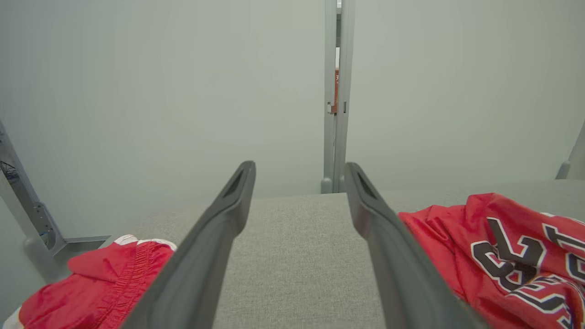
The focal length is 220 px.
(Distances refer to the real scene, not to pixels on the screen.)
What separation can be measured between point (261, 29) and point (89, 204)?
78.8cm

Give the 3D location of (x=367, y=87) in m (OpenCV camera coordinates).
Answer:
(0.223, -0.211, 0.662)

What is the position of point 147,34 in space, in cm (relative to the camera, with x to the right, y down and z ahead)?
(-37.6, -32.1, 56.0)

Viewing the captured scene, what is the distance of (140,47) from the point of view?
569 millimetres

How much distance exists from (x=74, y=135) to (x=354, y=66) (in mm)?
849

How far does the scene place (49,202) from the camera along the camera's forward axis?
0.703 m

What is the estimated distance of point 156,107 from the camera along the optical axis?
629 millimetres

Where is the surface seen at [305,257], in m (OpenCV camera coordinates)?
(0.017, 0.132, 0.295)

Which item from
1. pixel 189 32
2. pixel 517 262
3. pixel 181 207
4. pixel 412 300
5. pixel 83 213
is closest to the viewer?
pixel 412 300

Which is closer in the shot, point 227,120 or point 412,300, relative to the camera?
point 412,300

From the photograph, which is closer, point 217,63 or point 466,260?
point 466,260

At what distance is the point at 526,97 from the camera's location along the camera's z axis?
715 millimetres

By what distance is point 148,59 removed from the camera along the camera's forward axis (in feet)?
1.907

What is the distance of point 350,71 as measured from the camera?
0.642 m

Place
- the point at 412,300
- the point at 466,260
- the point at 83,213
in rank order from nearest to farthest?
1. the point at 412,300
2. the point at 466,260
3. the point at 83,213

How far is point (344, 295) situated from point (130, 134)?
2.335 ft

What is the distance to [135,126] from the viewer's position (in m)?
0.644

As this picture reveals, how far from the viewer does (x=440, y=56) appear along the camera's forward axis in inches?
25.28

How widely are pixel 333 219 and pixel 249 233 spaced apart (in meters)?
0.137

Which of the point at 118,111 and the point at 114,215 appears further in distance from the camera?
the point at 114,215

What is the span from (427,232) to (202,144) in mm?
617

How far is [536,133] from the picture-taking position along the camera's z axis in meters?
0.774

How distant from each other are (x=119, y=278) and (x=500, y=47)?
1036 mm
